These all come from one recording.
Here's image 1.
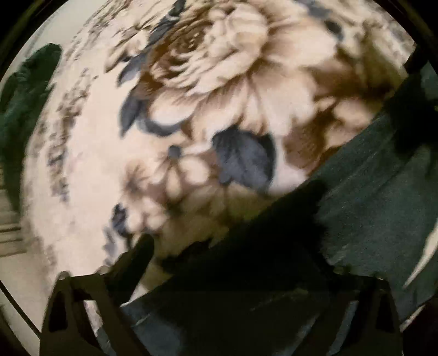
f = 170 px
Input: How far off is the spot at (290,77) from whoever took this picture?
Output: 64 millimetres, roughly.
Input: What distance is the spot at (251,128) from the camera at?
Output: Somewhere near 74 millimetres.
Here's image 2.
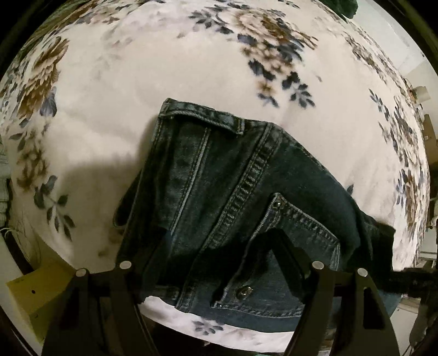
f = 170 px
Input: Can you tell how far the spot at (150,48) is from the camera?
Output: Approximately 157 millimetres.
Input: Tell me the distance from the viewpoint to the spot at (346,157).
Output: 191 millimetres.
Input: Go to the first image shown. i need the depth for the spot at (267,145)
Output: 72 millimetres from the camera.
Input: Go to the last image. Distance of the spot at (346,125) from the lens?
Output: Its depth is about 195 millimetres.
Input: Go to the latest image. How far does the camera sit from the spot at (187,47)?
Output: Roughly 164 millimetres.
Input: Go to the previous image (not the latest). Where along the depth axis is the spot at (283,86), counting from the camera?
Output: Somewhere near 66 millimetres.
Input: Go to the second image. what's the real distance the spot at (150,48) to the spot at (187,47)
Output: Approximately 51 millimetres.
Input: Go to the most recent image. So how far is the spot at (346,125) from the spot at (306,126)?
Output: Around 94 millimetres.
